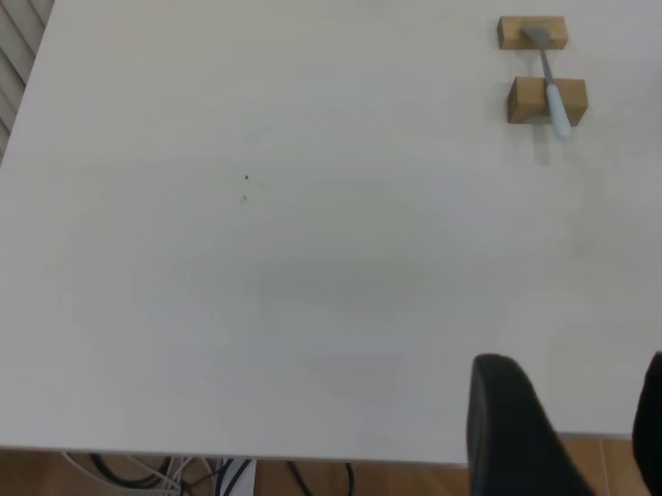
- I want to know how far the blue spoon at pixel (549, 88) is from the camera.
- Around 21.6 inches
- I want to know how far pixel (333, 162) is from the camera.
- Around 22.2 inches
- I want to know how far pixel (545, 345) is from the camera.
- Around 19.1 inches
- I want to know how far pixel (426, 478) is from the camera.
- Around 44.5 inches
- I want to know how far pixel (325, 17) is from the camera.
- Around 25.2 inches
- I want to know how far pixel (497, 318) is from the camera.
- Around 19.5 inches
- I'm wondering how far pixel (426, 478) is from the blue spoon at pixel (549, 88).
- Around 31.3 inches
